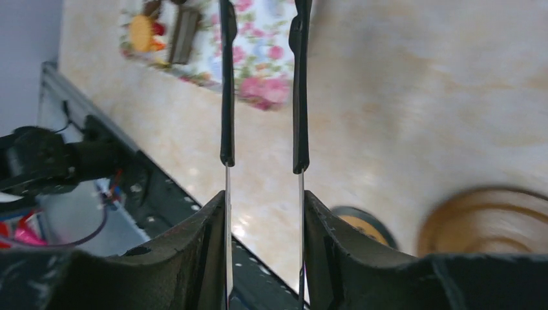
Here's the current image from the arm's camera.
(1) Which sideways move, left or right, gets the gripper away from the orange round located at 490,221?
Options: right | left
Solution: left
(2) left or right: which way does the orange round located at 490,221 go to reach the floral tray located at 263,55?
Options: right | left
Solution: left
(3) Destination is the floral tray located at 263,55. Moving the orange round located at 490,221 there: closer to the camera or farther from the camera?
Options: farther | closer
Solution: farther
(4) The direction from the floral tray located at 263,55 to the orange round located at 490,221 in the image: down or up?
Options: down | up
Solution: down
